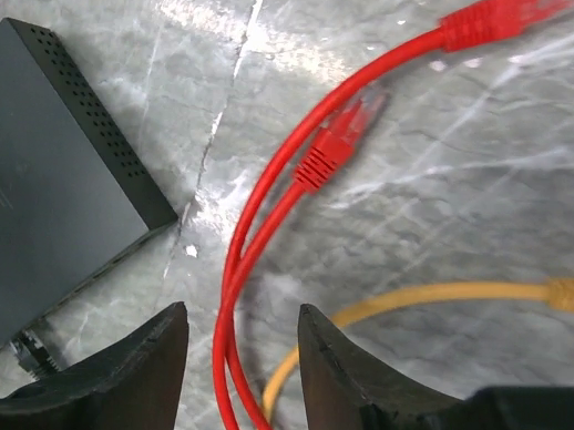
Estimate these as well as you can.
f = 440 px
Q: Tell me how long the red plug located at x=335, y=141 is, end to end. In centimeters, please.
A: 4.5
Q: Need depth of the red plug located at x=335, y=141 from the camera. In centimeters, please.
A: 15.5
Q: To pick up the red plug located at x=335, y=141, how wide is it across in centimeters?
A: 1.4
